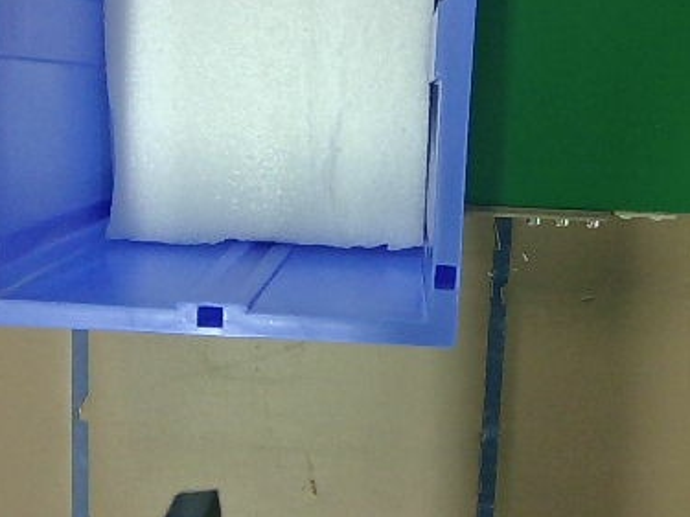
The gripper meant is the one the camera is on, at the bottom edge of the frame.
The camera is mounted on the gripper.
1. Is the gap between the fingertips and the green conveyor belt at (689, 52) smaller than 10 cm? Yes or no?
no
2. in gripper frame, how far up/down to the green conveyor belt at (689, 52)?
up by 10.0 cm
